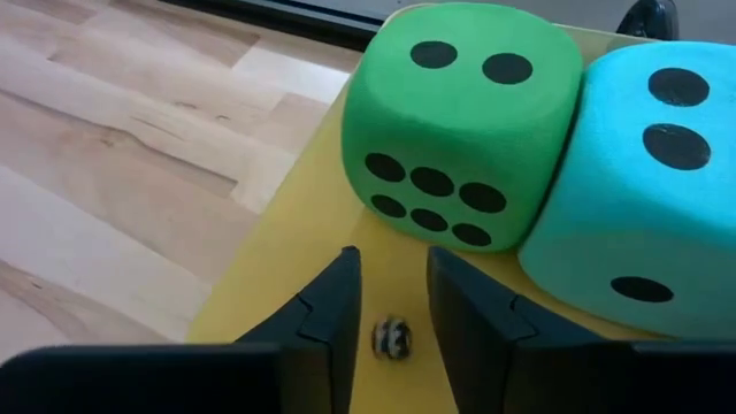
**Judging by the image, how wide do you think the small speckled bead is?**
About 1.7 cm

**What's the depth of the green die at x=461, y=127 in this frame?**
About 12.1 cm

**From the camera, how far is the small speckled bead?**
About 16.3 cm

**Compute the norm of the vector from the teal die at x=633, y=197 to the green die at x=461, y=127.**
About 5.3 cm

